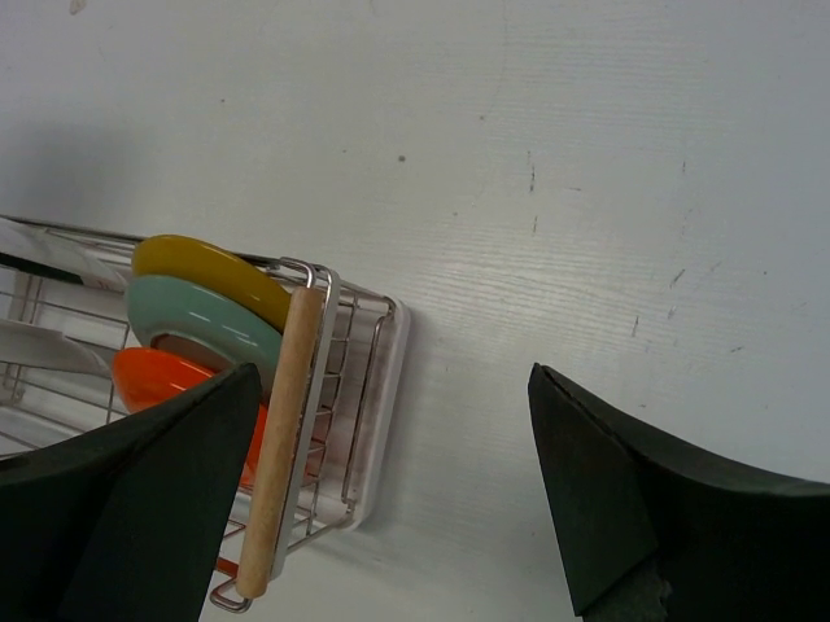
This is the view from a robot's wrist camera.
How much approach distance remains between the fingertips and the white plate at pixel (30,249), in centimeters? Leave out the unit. 16.5
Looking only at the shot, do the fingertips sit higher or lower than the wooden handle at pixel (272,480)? higher
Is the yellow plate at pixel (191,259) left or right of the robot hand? left
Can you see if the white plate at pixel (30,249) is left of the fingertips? yes
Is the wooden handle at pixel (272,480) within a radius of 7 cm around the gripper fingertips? no
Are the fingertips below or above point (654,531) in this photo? above
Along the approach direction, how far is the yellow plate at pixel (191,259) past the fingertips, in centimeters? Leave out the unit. 12.9
